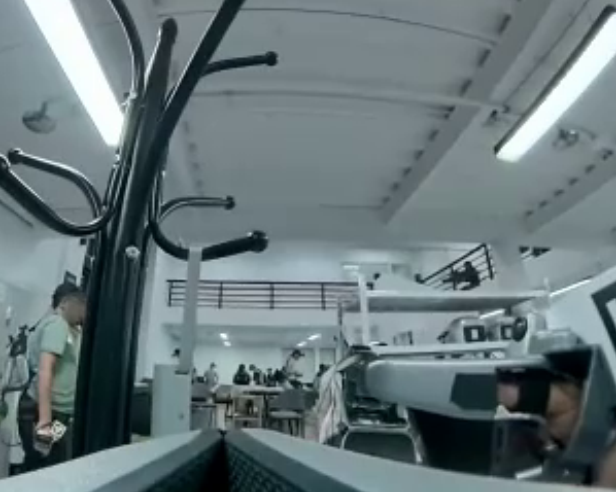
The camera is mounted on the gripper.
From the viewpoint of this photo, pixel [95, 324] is 213 millimetres away.
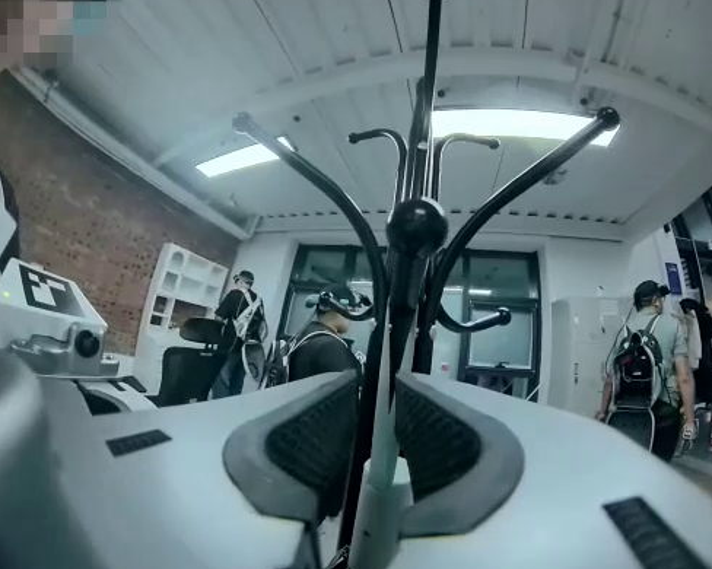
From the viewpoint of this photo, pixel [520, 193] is 144 millimetres away.
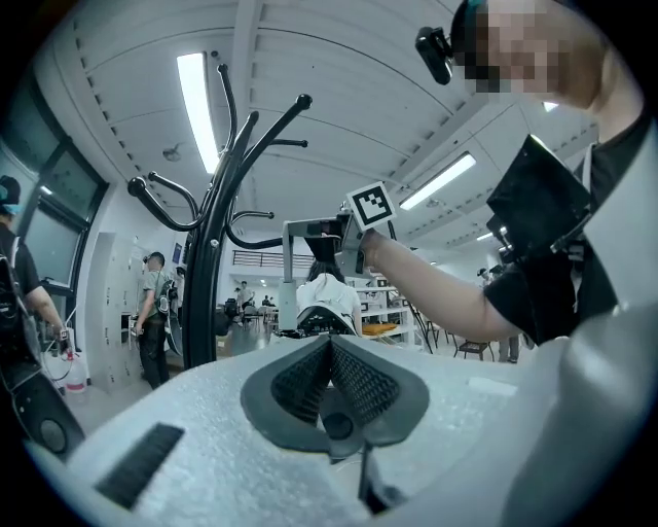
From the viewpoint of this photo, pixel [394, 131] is 1318 millimetres away.
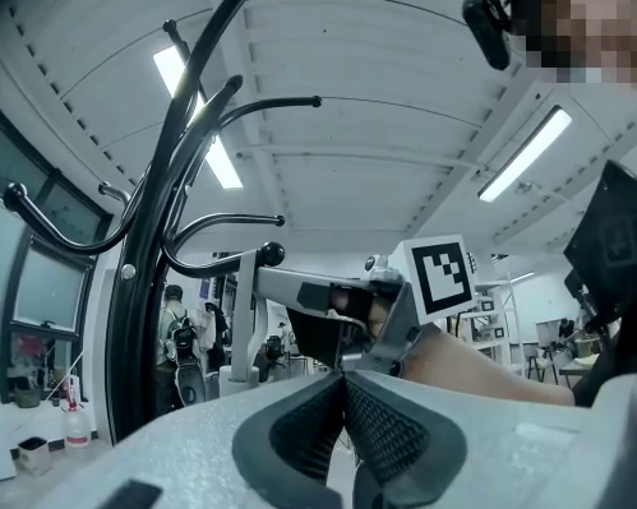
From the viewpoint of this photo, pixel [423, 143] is 1566 millimetres away.
